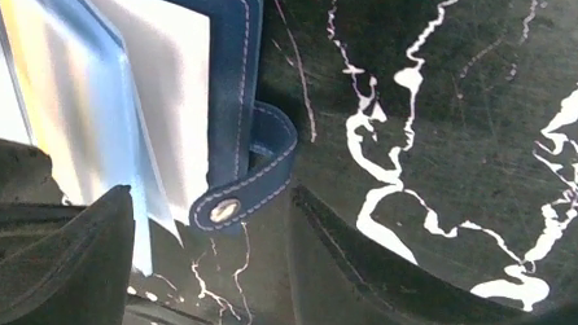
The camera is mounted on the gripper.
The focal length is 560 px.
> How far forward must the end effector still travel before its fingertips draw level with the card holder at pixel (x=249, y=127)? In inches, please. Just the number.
1.2
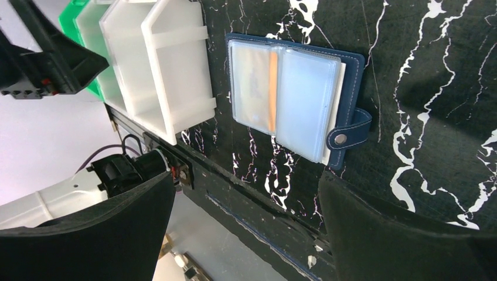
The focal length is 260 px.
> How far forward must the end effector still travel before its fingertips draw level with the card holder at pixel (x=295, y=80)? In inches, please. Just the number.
4.1
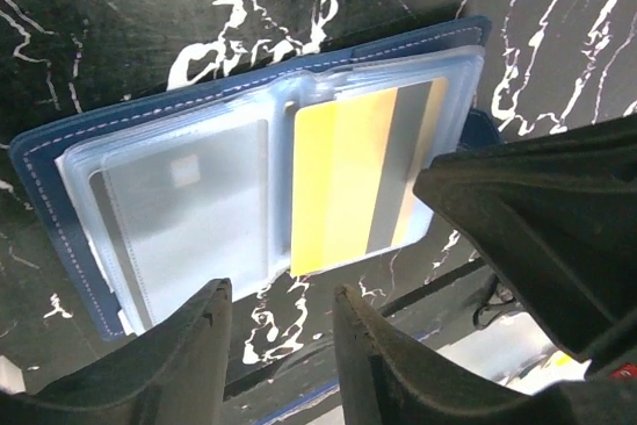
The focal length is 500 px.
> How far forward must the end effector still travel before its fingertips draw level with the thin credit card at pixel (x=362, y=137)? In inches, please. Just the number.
2.0
